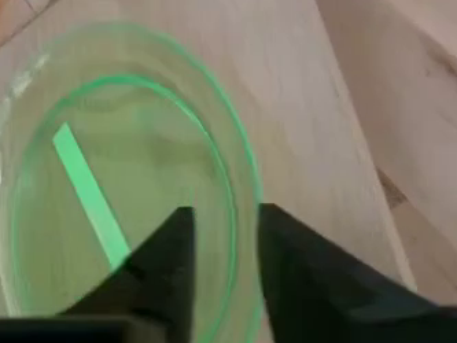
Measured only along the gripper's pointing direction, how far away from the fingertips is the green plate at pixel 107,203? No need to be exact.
0.07 m

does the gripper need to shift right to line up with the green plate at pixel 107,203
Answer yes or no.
No

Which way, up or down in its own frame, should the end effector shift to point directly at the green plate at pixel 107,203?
Down

